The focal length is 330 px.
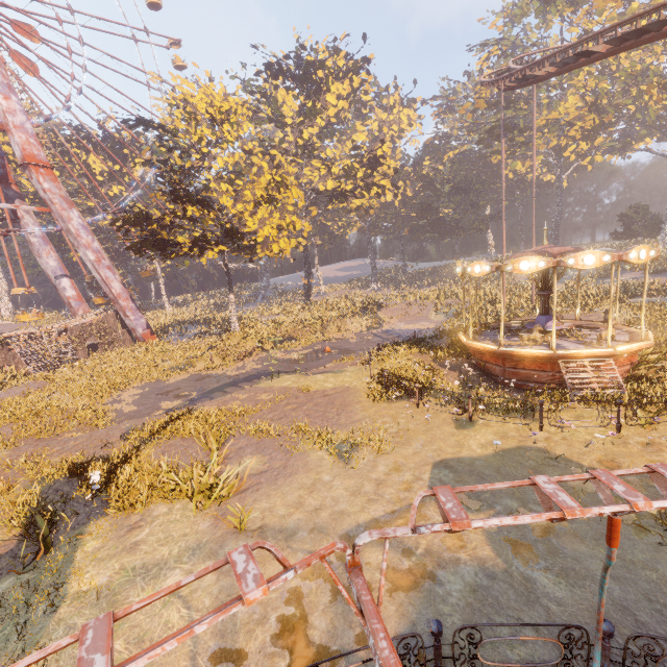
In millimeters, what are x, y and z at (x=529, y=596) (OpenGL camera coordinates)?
(3148, -4217, -5344)

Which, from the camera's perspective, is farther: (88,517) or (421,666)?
(88,517)

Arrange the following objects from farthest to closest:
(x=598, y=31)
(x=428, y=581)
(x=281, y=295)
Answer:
(x=281, y=295)
(x=598, y=31)
(x=428, y=581)

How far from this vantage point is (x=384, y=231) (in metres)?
67.2

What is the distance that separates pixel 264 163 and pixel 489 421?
22.6m

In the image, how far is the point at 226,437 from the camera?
11.6 meters

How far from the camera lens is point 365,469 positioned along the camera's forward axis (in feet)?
29.6

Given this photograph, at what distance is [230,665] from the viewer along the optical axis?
15.8 ft

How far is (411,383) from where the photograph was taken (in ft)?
45.9

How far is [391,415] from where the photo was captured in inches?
480

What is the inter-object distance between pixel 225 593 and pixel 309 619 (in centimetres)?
155

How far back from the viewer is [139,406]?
17203 mm

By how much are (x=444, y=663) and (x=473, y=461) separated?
200 inches

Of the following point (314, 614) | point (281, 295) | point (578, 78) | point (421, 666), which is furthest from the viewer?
point (281, 295)

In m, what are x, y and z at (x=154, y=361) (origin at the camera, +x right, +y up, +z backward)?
(-13.30, -2.05, -24.81)

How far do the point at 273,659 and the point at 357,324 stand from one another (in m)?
28.8

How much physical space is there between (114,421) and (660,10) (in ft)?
89.6

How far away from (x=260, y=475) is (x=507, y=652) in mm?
6368

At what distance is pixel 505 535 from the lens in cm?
654

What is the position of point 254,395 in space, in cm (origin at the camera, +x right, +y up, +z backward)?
(-371, -292, -1572)

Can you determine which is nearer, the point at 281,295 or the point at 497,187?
the point at 497,187

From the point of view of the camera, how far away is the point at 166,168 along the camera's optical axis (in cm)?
2480
